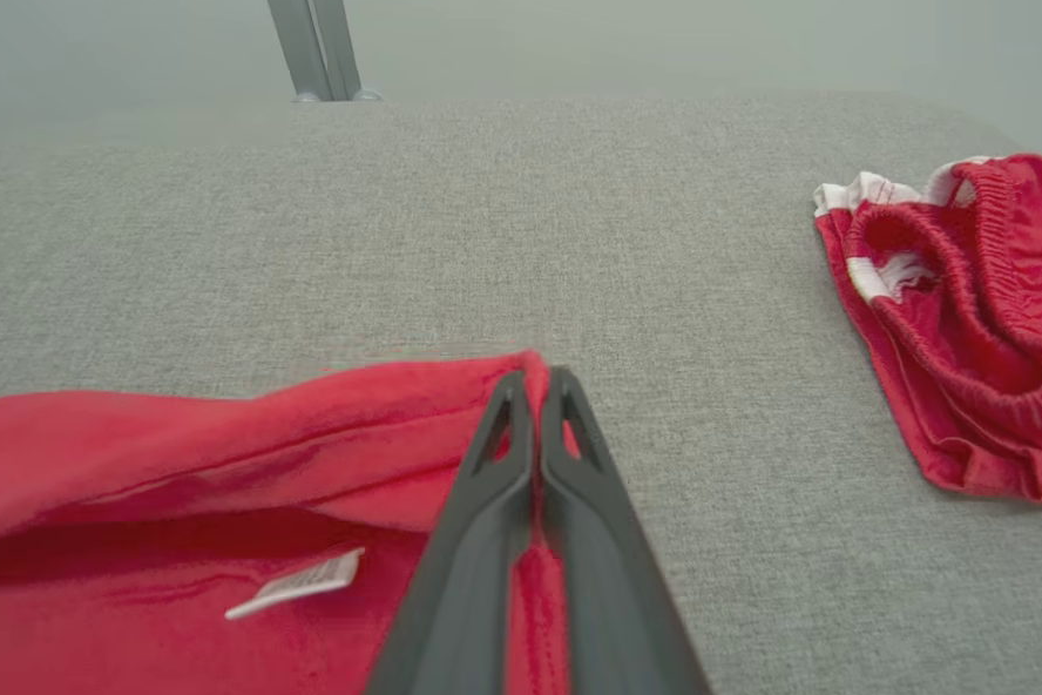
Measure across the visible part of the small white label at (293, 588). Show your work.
True span ~ 3.8 cm
Endpoints: (225, 614), (358, 565)
Span in the image = sqrt((358 - 225)**2 + (614 - 565)**2) = 142 px
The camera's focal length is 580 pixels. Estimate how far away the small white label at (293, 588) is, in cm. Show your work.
Depth = focal length * true span / span in the image = 580 * 3.8 / 142 = 15.5 cm
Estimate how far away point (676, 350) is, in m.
0.217
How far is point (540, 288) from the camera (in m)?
0.238
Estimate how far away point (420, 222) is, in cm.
26.7
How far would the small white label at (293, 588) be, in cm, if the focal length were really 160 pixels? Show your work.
Depth = focal length * true span / span in the image = 160 * 3.8 / 142 = 4.3 cm
